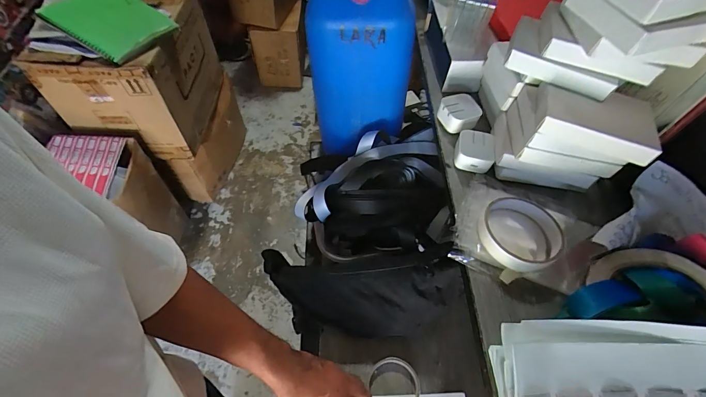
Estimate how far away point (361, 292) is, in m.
0.507
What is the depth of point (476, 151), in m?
0.410
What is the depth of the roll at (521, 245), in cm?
36.0
